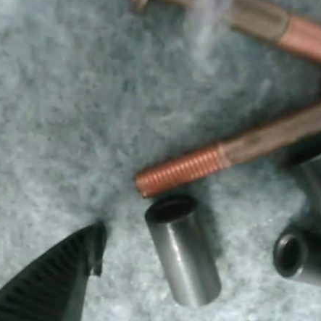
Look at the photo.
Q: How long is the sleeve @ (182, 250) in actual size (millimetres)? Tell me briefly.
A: The maximum extent of the sleeve @ (182, 250) is roughly 41 millimetres.
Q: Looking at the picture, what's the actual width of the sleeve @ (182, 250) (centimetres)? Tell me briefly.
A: The true width of the sleeve @ (182, 250) is 2 centimetres.
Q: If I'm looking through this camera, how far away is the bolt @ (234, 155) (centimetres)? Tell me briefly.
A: From the viewpoint of this photo, the bolt @ (234, 155) is 10 centimetres away.
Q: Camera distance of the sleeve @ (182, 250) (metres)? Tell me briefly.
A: The z-distance from the camera to the sleeve @ (182, 250) is 0.11 metres.
